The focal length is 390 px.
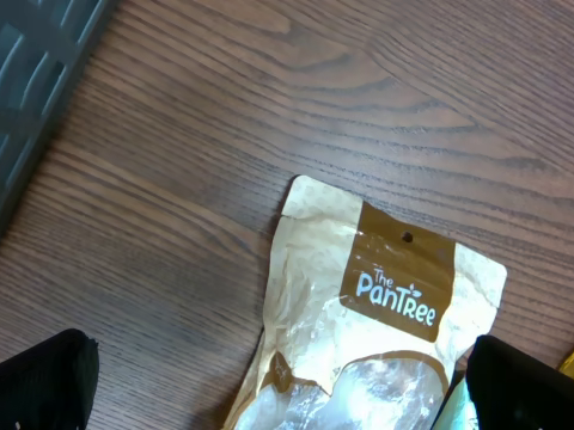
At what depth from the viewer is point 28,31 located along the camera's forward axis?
0.150 meters

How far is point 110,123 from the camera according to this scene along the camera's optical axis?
8.71 inches

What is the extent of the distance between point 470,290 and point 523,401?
0.568 ft

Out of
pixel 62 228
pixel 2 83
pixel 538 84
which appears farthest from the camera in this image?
pixel 538 84

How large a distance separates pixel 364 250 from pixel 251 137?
0.304 ft

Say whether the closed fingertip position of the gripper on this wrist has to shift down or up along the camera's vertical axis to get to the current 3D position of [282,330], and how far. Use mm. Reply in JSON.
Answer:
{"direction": "down", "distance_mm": 28}

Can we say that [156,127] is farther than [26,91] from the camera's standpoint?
Yes

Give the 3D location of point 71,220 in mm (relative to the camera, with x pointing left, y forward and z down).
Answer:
(126, 223, 3)

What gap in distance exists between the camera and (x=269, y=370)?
0.697ft

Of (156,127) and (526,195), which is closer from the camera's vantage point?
(156,127)

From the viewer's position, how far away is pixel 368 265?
21.6 cm

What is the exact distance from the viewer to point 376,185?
243 mm

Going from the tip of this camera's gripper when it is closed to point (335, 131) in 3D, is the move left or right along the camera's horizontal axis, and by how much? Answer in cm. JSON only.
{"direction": "right", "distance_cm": 3.3}

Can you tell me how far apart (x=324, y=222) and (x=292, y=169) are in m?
0.039

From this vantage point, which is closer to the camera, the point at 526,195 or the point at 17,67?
the point at 17,67

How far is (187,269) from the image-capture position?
23.3 cm

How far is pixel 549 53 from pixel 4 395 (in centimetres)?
31.4

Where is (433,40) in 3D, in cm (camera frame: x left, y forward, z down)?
(-9.0, 24.0, -10.8)

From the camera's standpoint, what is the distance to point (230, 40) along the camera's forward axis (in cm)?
22.5

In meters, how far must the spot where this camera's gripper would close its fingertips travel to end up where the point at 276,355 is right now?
0.123

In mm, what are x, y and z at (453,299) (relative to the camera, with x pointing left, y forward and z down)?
(-98, 230, 50)

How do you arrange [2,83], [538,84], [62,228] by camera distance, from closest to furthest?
1. [2,83]
2. [62,228]
3. [538,84]

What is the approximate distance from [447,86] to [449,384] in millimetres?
181

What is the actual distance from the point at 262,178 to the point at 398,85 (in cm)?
10.1

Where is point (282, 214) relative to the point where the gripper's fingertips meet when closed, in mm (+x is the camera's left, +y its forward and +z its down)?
(-1, 135, -34)

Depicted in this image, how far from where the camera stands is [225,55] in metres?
0.226

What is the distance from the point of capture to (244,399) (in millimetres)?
221
